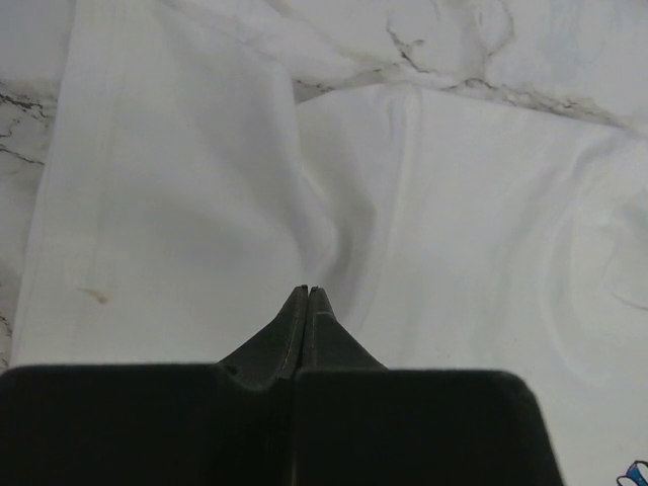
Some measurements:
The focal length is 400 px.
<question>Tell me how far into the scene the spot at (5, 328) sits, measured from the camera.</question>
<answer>Depth: 6.9 in.</answer>
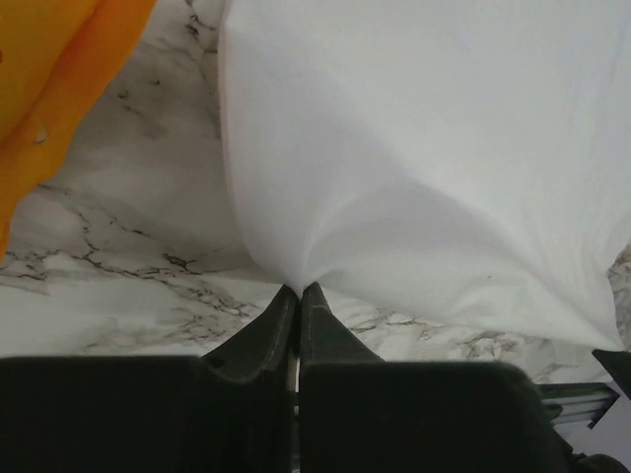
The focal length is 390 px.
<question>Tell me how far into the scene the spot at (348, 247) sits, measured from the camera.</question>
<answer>Depth: 9.7 in.</answer>
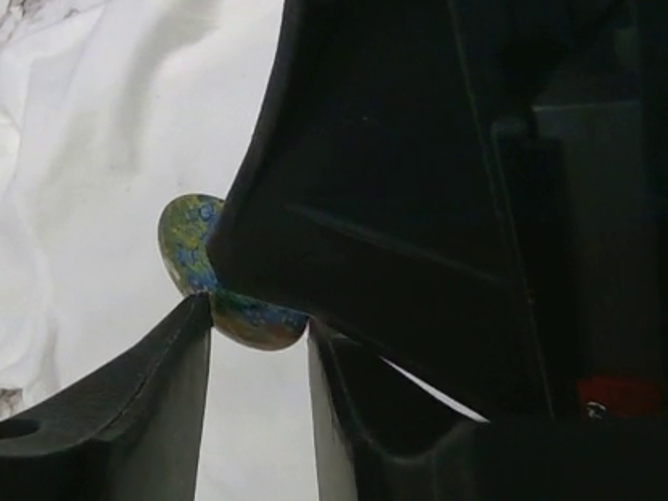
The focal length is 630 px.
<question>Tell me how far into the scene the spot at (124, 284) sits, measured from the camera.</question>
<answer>Depth: 14.2 in.</answer>
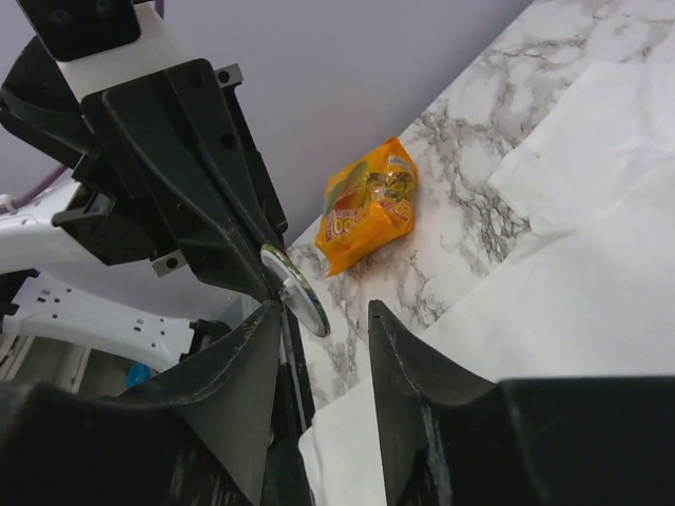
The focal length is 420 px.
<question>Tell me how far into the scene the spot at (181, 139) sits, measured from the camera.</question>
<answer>Depth: 7.5 in.</answer>
